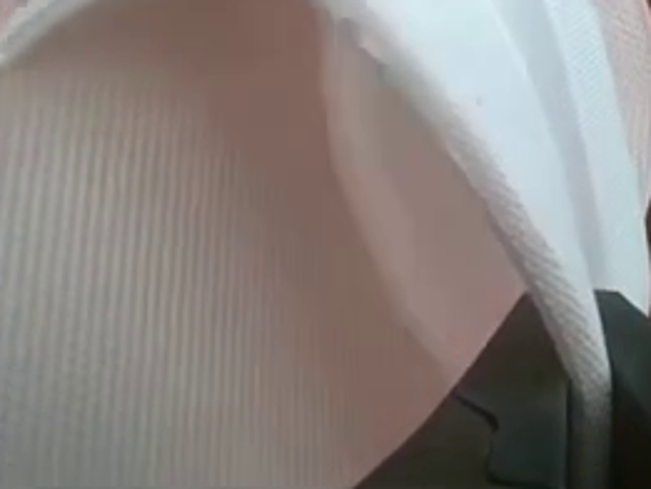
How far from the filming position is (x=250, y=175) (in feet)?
0.455

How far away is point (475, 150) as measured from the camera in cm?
8.7

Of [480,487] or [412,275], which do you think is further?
[412,275]

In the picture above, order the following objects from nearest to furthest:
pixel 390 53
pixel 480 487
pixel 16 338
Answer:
pixel 480 487 → pixel 390 53 → pixel 16 338

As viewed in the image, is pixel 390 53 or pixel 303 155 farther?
pixel 303 155

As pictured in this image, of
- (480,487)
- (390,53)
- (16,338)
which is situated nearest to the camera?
(480,487)

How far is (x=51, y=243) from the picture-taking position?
127 mm

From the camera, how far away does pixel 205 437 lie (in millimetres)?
138

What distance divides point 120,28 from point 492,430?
0.277ft

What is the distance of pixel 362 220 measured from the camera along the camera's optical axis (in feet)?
0.474

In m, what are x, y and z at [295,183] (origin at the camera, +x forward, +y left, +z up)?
(0.141, 0.004, 0.010)

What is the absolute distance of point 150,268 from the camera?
0.437 ft

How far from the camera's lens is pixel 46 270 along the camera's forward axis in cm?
12.7

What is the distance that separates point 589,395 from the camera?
0.079 metres

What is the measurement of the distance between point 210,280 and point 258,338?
1.3cm

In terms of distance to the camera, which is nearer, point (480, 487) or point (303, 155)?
point (480, 487)

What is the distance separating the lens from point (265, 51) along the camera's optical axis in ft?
0.429

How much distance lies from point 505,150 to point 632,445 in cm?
3.5

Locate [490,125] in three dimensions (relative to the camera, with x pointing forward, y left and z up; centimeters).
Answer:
(9.0, -1.9, 1.3)

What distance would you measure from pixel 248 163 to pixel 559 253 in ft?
0.216

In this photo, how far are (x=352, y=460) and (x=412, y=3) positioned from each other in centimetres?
8.4

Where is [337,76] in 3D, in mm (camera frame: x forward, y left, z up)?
(136, -3, 28)

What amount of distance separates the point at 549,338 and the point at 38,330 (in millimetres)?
76
